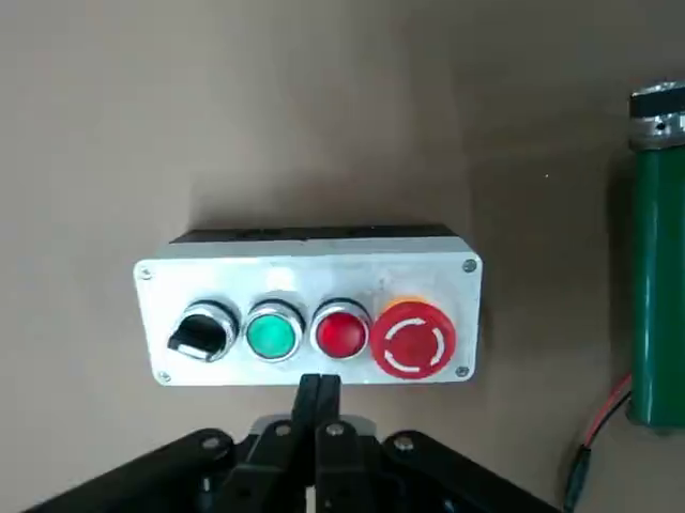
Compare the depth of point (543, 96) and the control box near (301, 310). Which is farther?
Point (543, 96) is deeper.

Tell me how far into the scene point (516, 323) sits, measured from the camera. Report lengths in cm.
I'd say 27.8 centimeters.

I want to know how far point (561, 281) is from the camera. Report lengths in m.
The camera is 0.269 meters from point (561, 281).

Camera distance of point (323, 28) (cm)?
About 22.8 centimeters.

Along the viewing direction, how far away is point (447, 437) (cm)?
The depth is 30.6 centimeters.

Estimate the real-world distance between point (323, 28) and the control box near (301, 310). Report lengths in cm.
approx 15.6 centimeters

